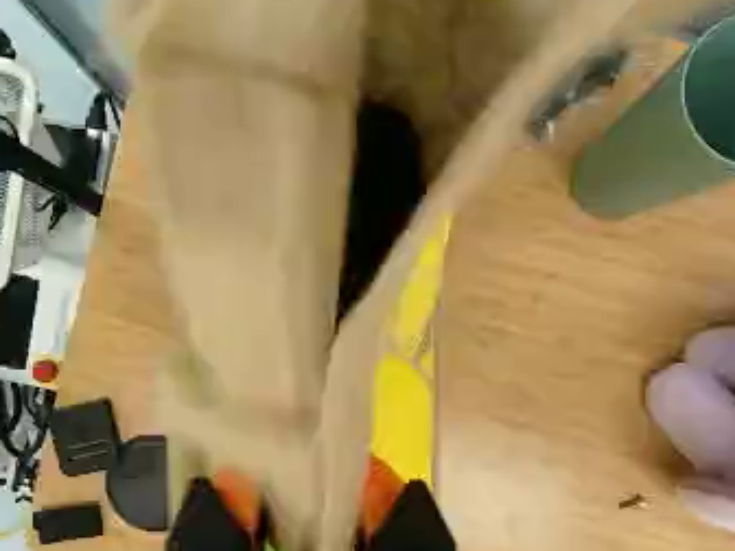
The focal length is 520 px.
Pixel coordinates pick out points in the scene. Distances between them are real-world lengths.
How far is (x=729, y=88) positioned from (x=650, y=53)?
135mm

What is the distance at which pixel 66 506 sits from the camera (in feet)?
1.46

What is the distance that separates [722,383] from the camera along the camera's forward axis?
0.46 meters

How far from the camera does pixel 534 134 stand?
51.0cm

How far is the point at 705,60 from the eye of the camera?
391mm

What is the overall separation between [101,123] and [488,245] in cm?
54.4

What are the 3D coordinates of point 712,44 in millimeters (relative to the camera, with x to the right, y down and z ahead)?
(207, -137, 373)

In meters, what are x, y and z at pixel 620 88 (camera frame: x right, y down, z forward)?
(0.217, -0.158, 0.523)

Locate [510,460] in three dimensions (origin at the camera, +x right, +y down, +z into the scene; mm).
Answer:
(131, 172, 480)

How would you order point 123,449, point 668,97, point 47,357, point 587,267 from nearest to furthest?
point 668,97, point 123,449, point 587,267, point 47,357

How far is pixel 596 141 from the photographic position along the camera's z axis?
47.6 cm

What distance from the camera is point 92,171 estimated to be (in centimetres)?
67.2

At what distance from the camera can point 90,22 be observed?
2.667ft

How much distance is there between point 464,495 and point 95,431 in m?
0.35

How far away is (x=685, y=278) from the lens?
50.9 centimetres

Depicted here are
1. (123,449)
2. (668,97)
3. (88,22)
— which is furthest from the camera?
(88,22)

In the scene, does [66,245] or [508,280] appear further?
[66,245]

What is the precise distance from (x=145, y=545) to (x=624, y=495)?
1.492ft

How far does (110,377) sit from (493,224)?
38.4cm

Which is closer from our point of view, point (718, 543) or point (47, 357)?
point (718, 543)

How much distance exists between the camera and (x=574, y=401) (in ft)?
1.61

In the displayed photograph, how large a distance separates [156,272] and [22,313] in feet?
1.08

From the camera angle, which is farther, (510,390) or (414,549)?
(510,390)
